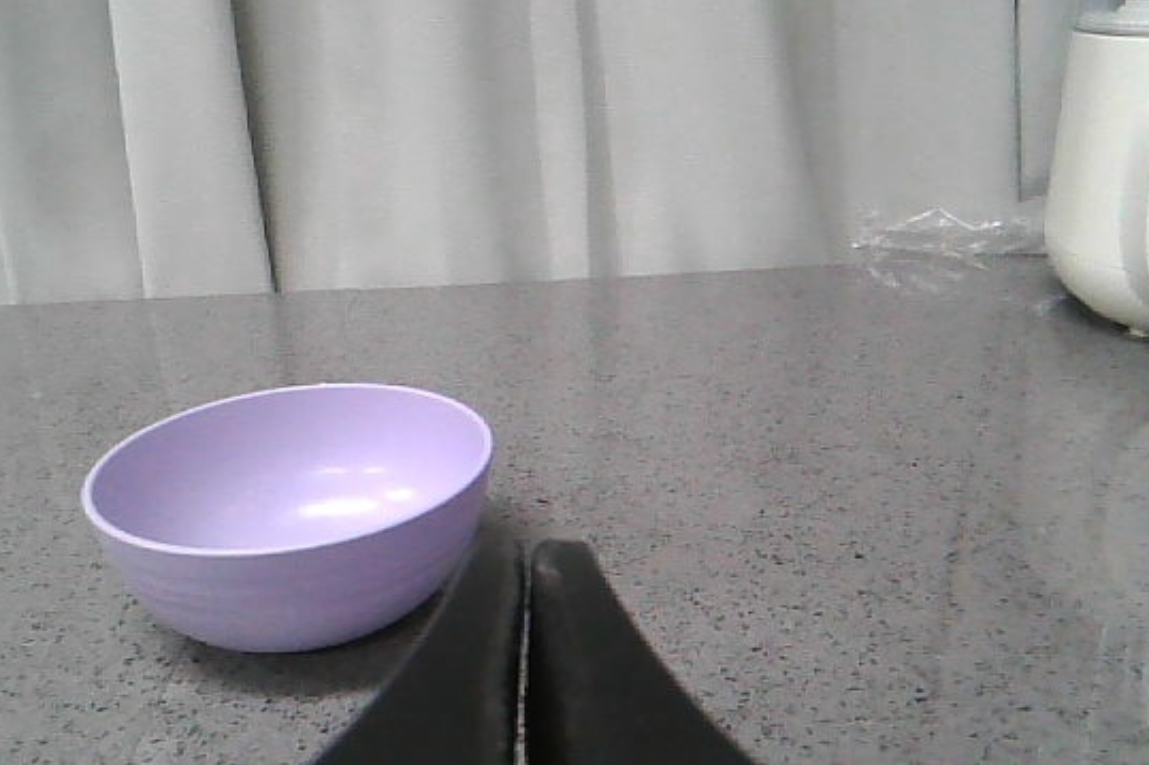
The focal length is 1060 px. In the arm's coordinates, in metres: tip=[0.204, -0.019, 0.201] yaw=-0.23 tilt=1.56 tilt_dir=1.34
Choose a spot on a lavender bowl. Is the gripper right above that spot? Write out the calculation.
Lavender bowl: at (286, 518)
Where the gripper would land: below the image
Offset right in the image ≈ -0.091 m
Offset up in the image ≈ 0.251 m
Image right, in the arm's axes = (cos(yaw), sin(yaw)) = (cos(-0.23), sin(-0.23)) = (0.974, -0.228)
Image up, in the arm's axes = (-sin(yaw), cos(yaw)) = (0.228, 0.974)
Move = offset right · image right + offset up · image up = -0.091 · (0.974, -0.228) + 0.251 · (0.228, 0.974) = (-0.031, 0.265) m
New position = tip + move = (0.204, -0.019) + (-0.031, 0.265) = (0.173, 0.246) m
Distance to move = √((-0.031)² + 0.265²) = 0.267 m
Lined up (within 0.02 m)? 0.267 ≥ 0.02, so no
